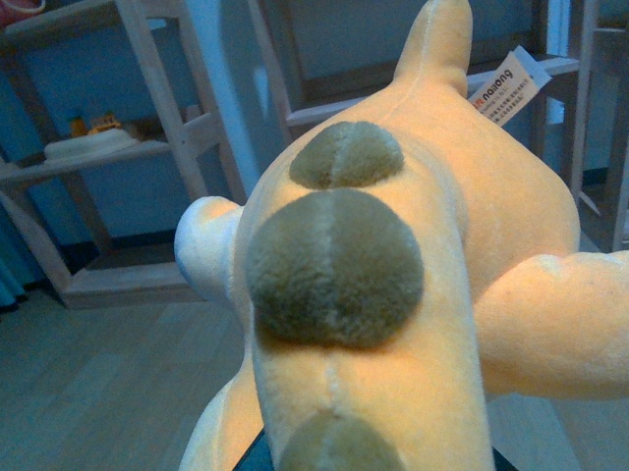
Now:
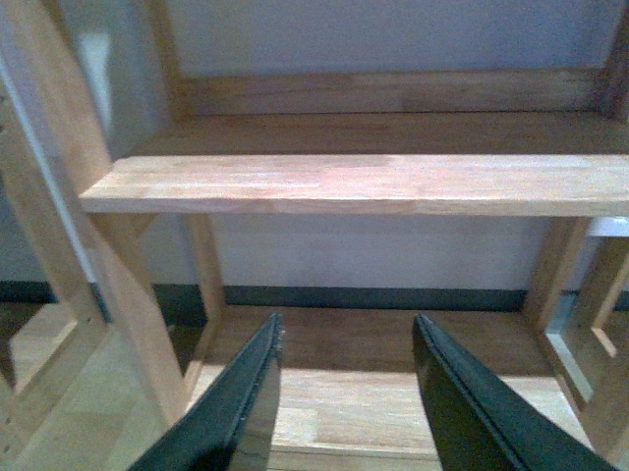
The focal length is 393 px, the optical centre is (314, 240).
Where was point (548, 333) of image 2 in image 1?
out of view
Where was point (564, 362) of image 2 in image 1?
out of view
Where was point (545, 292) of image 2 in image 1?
out of view
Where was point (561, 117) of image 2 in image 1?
out of view
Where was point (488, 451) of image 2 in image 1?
on the gripper
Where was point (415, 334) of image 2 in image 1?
on the gripper
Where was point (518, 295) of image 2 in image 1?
out of view
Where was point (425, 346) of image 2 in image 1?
on the gripper
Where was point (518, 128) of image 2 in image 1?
out of view
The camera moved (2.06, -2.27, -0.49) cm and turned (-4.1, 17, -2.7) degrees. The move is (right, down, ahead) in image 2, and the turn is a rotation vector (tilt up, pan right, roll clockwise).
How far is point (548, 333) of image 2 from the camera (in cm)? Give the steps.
In image 1: out of view, so can't triangulate
Estimated depth: about 76.5 cm
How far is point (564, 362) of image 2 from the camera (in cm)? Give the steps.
In image 1: out of view, so can't triangulate
Estimated depth: about 68.3 cm
